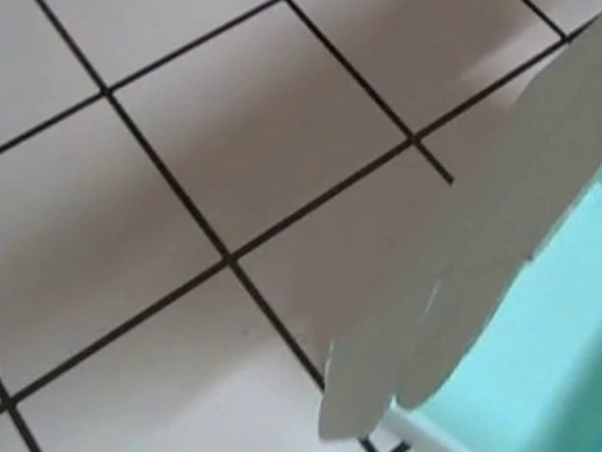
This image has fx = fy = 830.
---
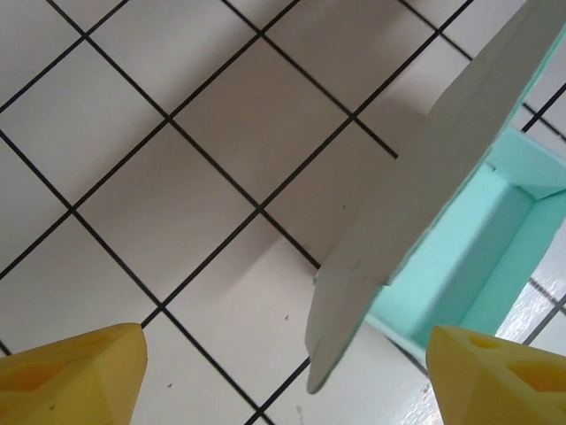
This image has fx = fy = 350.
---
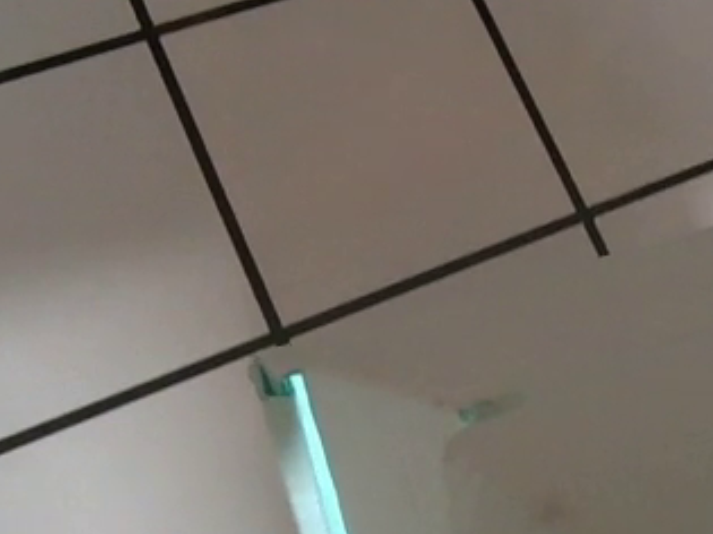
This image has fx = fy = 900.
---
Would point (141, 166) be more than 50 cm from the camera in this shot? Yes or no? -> No
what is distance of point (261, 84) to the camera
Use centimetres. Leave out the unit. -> 27.7
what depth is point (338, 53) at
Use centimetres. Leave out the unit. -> 28.2
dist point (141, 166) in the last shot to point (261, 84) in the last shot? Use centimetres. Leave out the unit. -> 4.3
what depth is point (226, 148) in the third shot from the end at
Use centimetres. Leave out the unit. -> 36.5
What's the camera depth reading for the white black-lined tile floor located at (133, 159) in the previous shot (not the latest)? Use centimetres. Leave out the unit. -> 26.5
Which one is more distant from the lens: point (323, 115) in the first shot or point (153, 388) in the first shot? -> point (323, 115) in the first shot
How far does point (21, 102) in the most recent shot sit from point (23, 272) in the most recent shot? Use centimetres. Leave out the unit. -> 5.1
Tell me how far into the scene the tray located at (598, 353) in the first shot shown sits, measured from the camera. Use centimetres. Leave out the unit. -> 33.2
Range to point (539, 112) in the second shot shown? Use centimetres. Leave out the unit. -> 26.6
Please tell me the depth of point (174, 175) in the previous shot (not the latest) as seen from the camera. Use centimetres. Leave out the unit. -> 26.3
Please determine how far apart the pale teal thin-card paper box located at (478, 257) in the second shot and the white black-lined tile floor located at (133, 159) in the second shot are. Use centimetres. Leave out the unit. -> 26.5
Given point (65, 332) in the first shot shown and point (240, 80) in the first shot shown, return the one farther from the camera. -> point (240, 80) in the first shot shown
